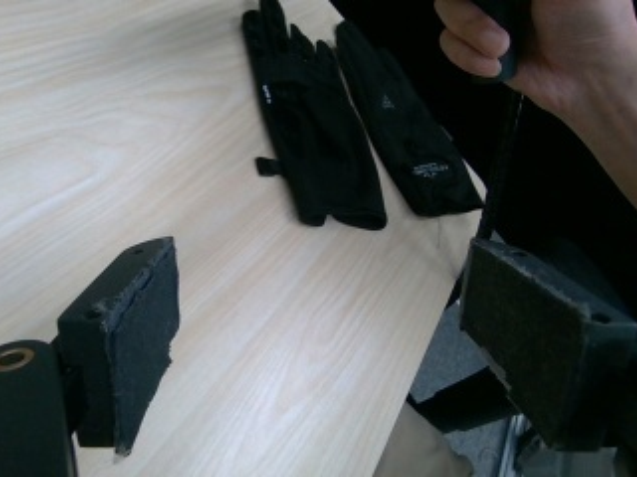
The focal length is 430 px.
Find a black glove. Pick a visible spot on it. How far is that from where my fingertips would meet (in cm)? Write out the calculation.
Where the fingertips would meet: at (319, 267), depth ≈ 11.4 cm
Black glove: at (415, 150), depth ≈ 39.6 cm
Ahead = object depth − fingertip depth = 39.6 − 11.4 = 28.2 cm
Right of the fingertips ≈ 11.1 cm
Down from the fingertips ≈ -8.9 cm
Straight-line distance = √(ahead² + right² + down²) = √(28.2² + 11.1² + (-8.9)²) = 31.6 cm
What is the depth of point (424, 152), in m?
0.400
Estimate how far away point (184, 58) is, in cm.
30.1
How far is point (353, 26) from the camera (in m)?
0.430
